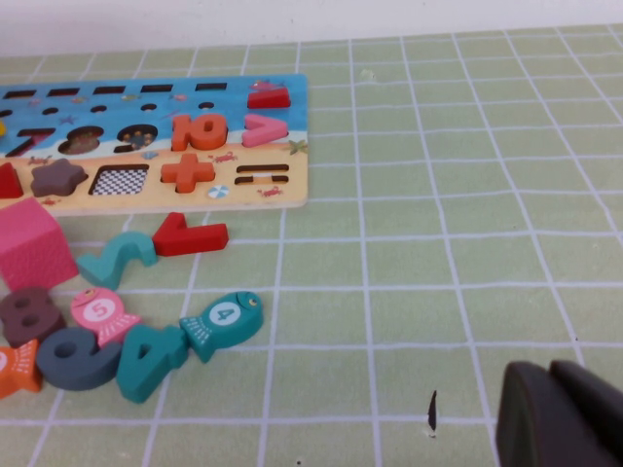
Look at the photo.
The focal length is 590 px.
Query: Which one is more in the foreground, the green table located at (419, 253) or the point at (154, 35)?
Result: green table located at (419, 253)
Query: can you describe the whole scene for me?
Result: a colorful puzzle board with a blue and tan design lies at the upper left of a pale green tiled surface, with some pieces on it. loose pieces like teal and red number shapes, numbered fish and a pink cube are scattered below it. the right side of the surface is mostly empty, apart from a dark blurry shape in the bottom corner.
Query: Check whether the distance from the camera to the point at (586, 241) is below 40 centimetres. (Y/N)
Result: Y
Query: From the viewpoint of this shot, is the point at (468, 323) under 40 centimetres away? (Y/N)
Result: Y
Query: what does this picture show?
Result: a wooden puzzle board and a bunch of colorful loose pieces, including numbers and fish, sit on a pale green tiled surface.
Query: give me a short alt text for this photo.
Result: colorful puzzle board and loose number and fish pieces on pale green tiles.
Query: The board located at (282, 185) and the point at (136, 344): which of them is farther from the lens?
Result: board located at (282, 185)
